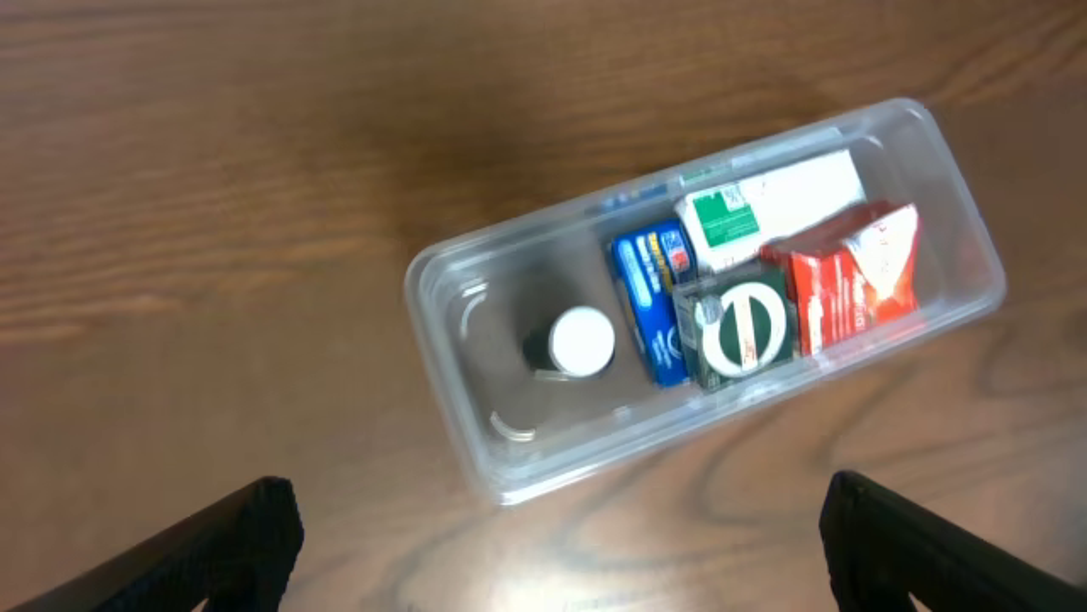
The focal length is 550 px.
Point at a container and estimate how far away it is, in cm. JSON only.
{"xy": [540, 430], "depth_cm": 36.9}
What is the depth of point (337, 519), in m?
0.35
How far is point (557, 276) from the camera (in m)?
0.39
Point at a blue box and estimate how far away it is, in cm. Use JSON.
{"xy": [654, 264], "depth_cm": 35.8}
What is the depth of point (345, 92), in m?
0.39
